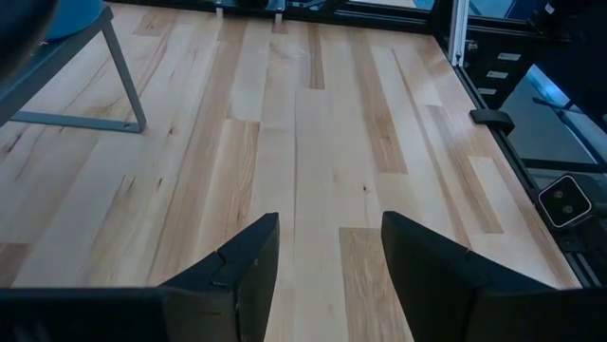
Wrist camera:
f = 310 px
Q1. The blue bowl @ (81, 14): how far in front of the fingers, along the direction the hand points?
A) 36 centimetres B) 24 centimetres C) 16 centimetres D) 55 centimetres
A1. C) 16 centimetres

Q2. The blue bowl sits on which side of the fingers, left or right?
A) left B) right
A2. A) left

